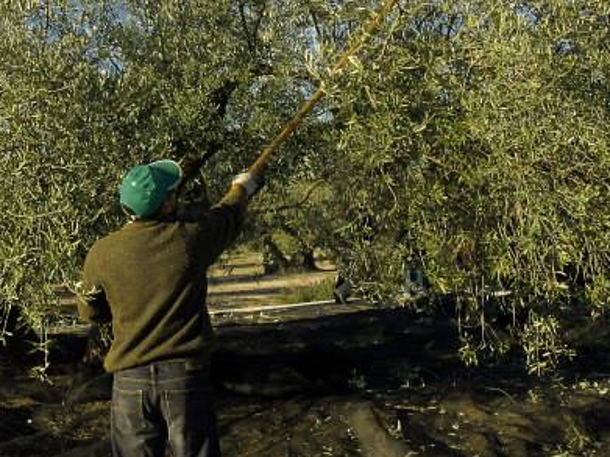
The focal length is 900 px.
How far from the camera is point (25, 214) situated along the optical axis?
5.81m

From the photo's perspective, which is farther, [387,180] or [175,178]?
[387,180]

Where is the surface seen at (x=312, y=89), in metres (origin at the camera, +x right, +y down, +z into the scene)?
(0.06, -1.16, 7.48)

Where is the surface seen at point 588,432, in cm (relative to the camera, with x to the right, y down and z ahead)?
(233, 168, 786)

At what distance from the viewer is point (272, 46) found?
734 cm

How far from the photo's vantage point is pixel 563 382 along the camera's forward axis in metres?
9.78

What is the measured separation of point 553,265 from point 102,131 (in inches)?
133

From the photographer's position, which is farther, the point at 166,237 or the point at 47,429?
the point at 47,429

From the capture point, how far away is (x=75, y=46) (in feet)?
22.1

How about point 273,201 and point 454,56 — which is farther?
point 273,201

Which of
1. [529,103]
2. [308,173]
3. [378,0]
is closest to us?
[529,103]

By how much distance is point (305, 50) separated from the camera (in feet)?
23.1

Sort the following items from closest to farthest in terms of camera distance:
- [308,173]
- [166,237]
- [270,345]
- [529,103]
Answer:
[166,237], [529,103], [308,173], [270,345]

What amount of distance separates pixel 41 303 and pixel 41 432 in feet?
6.45

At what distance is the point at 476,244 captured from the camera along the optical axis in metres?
6.64

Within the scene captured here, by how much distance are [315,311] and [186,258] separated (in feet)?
50.1

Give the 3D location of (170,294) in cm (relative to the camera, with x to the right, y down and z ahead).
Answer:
(-65, 32, 436)

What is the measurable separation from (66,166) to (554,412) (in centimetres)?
479

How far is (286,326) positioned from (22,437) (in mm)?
8119

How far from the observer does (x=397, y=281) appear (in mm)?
7395

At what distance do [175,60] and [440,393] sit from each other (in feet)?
13.1

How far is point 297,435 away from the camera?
23.6 ft

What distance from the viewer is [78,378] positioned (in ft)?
30.7
